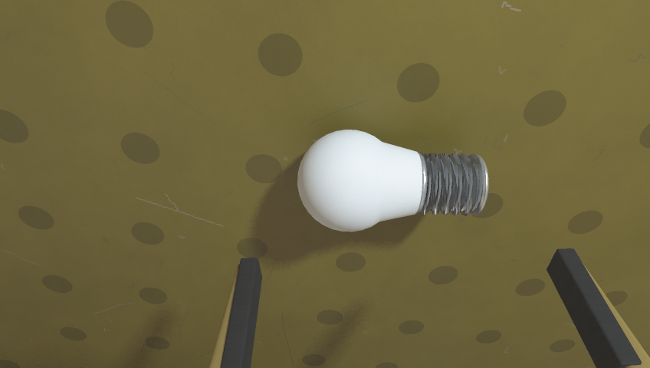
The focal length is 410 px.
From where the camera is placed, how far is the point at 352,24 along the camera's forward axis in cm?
14.9

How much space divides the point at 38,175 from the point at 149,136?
0.203 ft

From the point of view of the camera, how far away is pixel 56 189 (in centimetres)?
19.9

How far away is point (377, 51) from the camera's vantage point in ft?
0.511

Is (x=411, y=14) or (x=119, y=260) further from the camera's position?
(x=119, y=260)

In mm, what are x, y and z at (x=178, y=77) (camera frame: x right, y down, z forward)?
(-58, -42, 162)

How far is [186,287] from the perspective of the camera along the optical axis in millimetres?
247

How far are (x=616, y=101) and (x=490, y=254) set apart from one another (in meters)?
0.098

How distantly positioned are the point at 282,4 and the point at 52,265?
199 mm

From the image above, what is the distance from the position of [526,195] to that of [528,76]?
6.5cm

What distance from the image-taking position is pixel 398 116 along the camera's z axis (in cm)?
17.3

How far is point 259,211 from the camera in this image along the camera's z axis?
207 mm

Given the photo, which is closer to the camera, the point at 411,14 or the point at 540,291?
the point at 411,14

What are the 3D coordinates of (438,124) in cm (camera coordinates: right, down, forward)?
(4.8, -2.5, 17.6)

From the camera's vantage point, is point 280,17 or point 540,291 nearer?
point 280,17

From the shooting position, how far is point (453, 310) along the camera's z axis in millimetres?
261

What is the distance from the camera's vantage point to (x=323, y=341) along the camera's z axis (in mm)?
284
